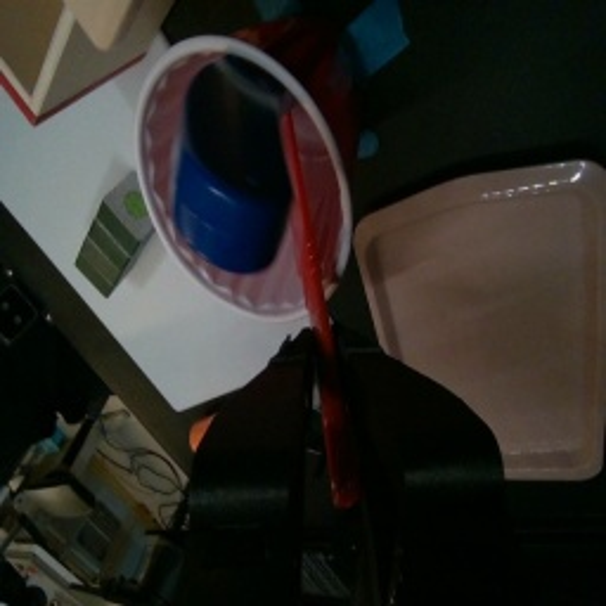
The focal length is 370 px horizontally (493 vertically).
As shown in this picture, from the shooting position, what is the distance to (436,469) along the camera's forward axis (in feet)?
0.23

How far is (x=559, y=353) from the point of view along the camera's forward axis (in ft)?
0.88

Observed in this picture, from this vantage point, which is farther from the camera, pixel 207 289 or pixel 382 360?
pixel 207 289

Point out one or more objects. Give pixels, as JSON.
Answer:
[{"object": "red knife", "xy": [304, 226]}]

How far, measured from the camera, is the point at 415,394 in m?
0.09

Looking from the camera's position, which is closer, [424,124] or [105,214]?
[424,124]

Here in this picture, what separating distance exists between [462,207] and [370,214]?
0.06 metres

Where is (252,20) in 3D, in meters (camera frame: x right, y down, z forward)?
(-0.032, -0.127, 0.219)

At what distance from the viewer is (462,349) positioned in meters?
0.29

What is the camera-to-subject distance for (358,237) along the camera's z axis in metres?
0.26

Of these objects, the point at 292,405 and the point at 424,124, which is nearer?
the point at 292,405

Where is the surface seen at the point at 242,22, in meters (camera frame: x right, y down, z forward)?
(-0.038, -0.127, 0.222)

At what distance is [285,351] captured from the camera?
119mm

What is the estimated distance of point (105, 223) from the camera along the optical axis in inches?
11.17

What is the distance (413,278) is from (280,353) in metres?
0.18

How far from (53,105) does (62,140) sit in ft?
0.49

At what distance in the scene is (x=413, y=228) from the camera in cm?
25.5

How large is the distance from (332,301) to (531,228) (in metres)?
0.15
